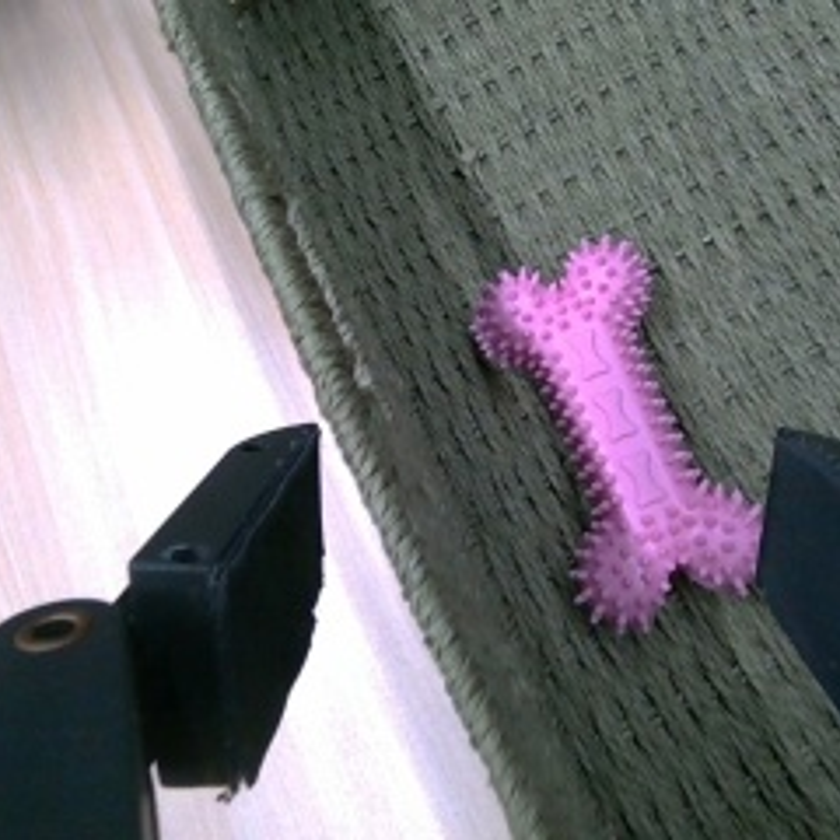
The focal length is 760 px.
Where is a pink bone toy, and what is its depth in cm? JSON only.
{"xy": [617, 432], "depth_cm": 22.3}
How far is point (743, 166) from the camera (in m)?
0.270
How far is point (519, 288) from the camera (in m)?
0.240
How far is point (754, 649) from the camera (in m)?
0.227
